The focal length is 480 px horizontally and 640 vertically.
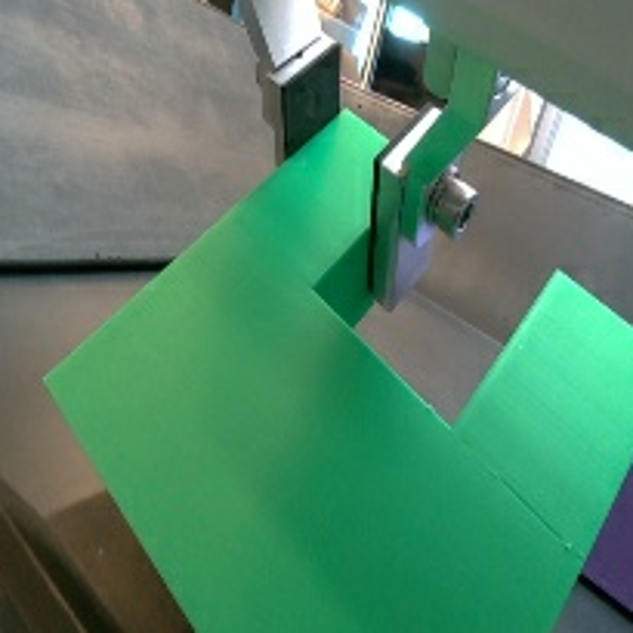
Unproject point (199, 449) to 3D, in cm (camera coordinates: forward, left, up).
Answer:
(9.8, 2.4, -2.0)

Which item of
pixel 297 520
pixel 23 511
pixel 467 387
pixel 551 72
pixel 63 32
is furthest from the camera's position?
pixel 467 387

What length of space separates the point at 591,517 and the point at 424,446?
0.032 metres

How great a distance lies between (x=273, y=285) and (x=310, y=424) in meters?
0.029

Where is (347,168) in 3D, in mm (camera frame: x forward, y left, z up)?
(137, -9, 31)

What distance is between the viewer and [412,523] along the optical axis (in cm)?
9.0

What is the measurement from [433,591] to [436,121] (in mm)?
73

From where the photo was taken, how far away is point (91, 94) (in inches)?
12.88

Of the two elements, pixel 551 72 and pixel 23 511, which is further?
pixel 23 511

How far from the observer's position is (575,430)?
97 millimetres

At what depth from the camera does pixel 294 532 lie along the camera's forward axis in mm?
93

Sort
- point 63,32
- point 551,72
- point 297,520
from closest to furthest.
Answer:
point 551,72
point 297,520
point 63,32

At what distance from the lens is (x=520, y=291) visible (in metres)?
0.518

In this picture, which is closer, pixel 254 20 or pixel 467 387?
pixel 254 20

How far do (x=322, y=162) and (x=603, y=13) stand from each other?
0.089m

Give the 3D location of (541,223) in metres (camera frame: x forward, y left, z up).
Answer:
(0.510, -0.239, 0.074)

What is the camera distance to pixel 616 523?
210 millimetres

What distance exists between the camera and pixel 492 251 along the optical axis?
1.756 feet

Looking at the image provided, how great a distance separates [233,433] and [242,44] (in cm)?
46.3

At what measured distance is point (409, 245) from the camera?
0.424 ft

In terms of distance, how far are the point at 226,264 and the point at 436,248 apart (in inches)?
18.87

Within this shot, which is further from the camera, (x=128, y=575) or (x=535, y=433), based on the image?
(x=128, y=575)

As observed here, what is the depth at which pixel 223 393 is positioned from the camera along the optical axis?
10.4cm
